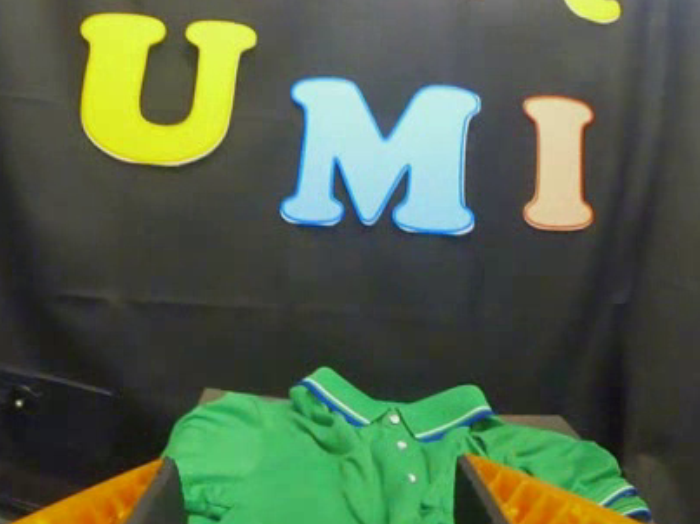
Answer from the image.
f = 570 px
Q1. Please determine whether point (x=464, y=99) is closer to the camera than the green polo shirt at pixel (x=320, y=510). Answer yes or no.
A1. no

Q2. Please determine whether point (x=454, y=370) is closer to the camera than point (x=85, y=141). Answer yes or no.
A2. no

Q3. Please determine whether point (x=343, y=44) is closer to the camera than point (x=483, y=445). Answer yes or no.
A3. no

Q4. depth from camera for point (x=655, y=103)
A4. 108.6 cm

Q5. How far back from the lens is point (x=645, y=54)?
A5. 108.5 cm

